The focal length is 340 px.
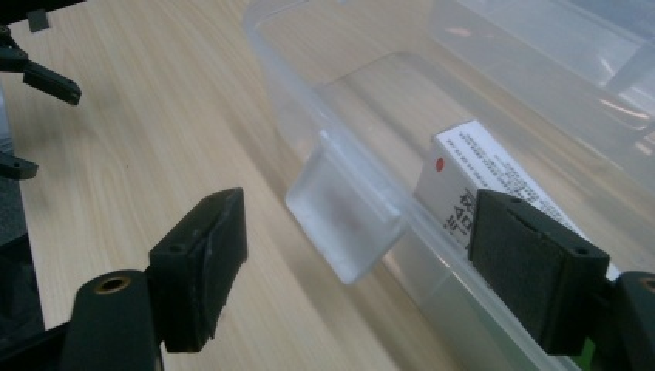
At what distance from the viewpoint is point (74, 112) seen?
1.081 ft

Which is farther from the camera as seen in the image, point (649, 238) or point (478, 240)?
point (649, 238)

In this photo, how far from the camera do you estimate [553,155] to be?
284 millimetres

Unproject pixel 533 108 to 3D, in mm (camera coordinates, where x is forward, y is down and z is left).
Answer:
(312, -71, -194)

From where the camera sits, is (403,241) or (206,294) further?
(403,241)

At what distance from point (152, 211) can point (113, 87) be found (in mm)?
166

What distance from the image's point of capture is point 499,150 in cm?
16.9

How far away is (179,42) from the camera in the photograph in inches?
15.07

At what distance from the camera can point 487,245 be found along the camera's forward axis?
92mm

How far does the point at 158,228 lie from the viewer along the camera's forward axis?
261 mm

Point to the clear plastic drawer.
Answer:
(325, 99)

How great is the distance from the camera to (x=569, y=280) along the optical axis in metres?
0.066

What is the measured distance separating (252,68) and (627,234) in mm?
358

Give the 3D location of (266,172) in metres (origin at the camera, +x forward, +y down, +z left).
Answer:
(0.285, -0.011, 0.051)

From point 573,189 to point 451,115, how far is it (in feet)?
0.379

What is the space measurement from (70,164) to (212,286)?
0.997ft

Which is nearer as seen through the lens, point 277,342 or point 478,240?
point 478,240

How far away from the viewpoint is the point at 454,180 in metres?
0.173

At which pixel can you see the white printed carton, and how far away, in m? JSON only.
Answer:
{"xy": [484, 181], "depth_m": 0.160}
